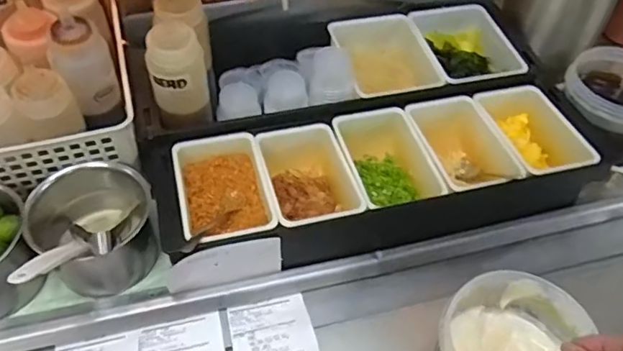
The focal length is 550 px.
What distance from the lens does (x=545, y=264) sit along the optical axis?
0.61 m

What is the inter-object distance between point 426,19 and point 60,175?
1.632 feet

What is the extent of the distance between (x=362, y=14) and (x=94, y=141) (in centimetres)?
37.8

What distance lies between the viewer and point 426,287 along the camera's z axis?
22.88 inches

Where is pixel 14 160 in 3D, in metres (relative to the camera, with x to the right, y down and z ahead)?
(-0.290, -0.015, 0.533)

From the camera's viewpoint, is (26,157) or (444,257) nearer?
(26,157)

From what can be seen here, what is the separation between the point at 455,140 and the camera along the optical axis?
68.2cm

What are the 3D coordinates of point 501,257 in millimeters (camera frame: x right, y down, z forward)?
(211, 91, 605)

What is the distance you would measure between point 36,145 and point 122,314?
0.613 ft

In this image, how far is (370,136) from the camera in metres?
0.67

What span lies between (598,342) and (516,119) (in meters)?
0.38

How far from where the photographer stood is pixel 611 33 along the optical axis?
0.86 m

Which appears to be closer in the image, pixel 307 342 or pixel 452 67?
pixel 307 342

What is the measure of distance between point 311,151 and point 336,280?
0.15m

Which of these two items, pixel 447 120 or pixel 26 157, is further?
pixel 447 120

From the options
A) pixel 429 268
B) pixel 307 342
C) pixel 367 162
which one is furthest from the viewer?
pixel 367 162

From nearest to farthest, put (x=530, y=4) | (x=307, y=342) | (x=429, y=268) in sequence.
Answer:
1. (x=307, y=342)
2. (x=429, y=268)
3. (x=530, y=4)

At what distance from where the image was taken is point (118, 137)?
0.56 meters

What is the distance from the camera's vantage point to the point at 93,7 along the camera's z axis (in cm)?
59.3

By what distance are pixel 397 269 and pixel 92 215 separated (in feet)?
1.09

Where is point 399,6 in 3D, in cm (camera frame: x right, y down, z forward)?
(11.7, -22.3, 72.2)

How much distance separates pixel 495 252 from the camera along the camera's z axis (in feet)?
2.00

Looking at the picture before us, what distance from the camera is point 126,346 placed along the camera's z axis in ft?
1.72
